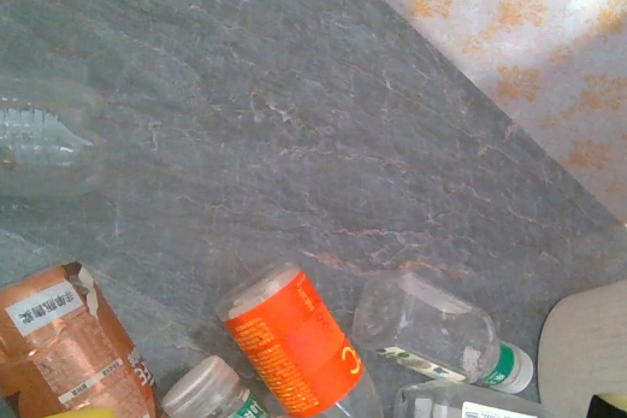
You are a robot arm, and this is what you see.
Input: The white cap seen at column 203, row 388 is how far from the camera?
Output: About 25.0cm.
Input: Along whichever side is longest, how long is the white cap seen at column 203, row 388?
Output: I'd put the white cap seen at column 203, row 388 at 3.8cm.
